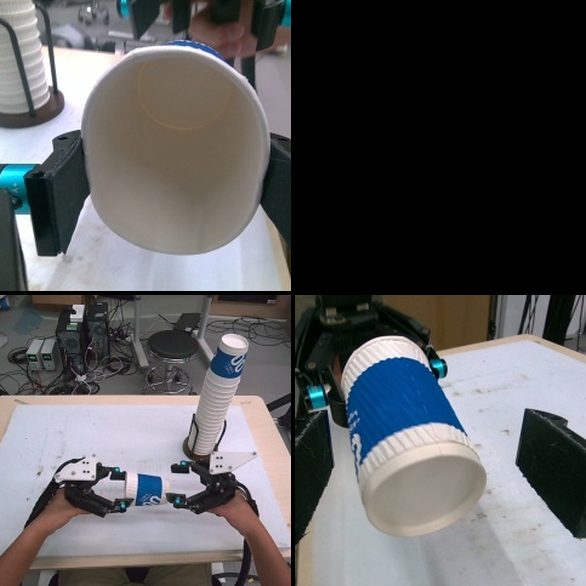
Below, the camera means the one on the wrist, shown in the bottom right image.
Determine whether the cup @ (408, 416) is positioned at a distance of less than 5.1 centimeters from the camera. no
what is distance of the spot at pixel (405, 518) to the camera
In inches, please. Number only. 4.7
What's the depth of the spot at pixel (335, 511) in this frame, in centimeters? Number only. 26.5
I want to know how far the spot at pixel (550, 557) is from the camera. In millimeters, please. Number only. 229
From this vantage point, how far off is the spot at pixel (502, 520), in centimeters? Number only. 25.7
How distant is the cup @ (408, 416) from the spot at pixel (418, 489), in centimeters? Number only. 3.1
